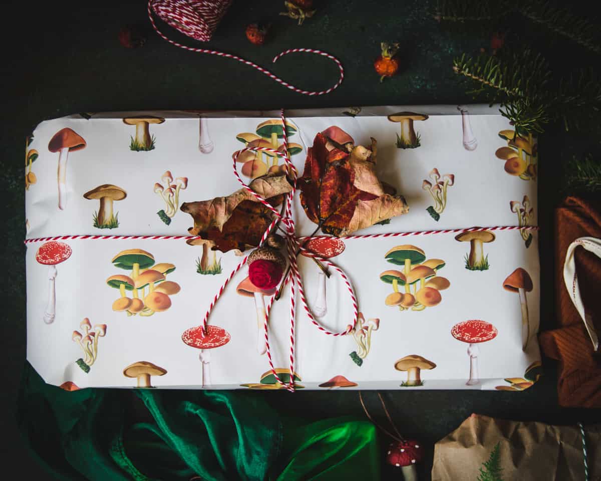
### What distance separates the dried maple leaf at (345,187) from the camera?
39.0 cm.

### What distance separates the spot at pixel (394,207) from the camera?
39.4 cm.

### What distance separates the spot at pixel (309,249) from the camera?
42.1 cm.

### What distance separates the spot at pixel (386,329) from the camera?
42.3 cm.

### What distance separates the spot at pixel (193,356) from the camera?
42.6 cm.

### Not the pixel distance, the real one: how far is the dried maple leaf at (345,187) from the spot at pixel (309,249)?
I get 5.5 cm.

